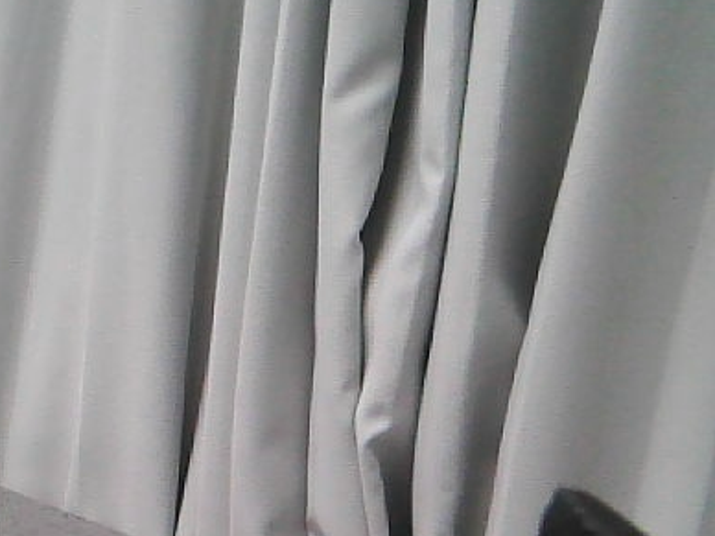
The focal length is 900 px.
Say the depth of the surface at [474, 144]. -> About 53.6 cm from the camera.
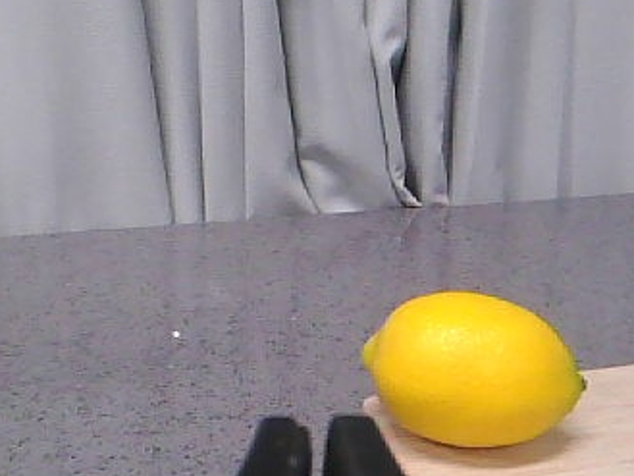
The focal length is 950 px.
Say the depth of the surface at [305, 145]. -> About 76.3 cm from the camera.
